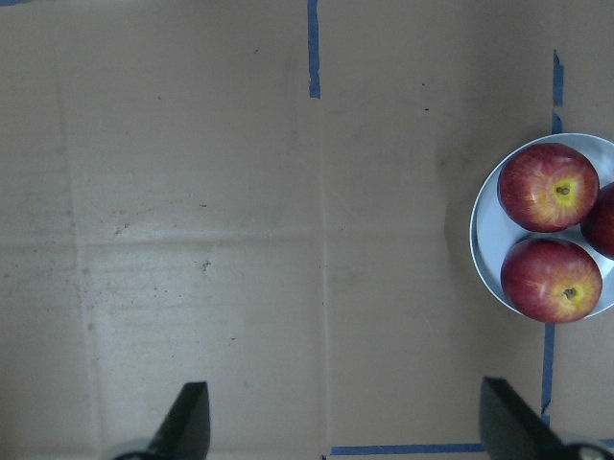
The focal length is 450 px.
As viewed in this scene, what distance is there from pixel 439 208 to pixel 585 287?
143 millimetres

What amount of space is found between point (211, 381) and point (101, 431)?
0.133 metres

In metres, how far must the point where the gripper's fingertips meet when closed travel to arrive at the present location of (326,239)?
0.292

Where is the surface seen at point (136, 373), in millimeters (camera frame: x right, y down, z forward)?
(-180, 149, 468)

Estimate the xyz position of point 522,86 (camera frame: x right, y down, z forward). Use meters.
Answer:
(0.206, -0.139, 0.427)

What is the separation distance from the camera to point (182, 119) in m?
0.435

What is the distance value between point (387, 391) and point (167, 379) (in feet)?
0.759

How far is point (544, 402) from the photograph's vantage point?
468 mm

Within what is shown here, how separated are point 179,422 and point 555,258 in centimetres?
37.0

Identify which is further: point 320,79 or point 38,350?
point 38,350

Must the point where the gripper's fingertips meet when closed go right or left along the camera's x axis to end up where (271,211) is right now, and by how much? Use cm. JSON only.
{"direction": "left", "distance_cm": 4.9}

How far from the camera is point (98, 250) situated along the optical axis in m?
0.452

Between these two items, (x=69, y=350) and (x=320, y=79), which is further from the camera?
(x=69, y=350)

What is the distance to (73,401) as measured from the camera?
0.471 metres

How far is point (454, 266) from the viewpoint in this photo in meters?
0.451

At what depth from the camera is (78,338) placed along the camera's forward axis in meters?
0.463

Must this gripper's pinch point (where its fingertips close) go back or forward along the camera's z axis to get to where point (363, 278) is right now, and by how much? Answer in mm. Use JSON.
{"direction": "forward", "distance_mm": 293}

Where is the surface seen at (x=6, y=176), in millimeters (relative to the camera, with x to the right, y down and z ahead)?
(-302, -55, 444)

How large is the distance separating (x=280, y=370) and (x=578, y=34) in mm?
441

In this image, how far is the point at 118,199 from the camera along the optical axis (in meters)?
0.445

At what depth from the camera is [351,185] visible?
44.1 centimetres

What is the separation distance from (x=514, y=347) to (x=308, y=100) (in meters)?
0.328

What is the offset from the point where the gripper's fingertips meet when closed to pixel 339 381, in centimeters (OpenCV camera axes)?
(2.0, 10.0, 30.7)

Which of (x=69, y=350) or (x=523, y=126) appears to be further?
(x=69, y=350)

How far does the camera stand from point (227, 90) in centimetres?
43.1
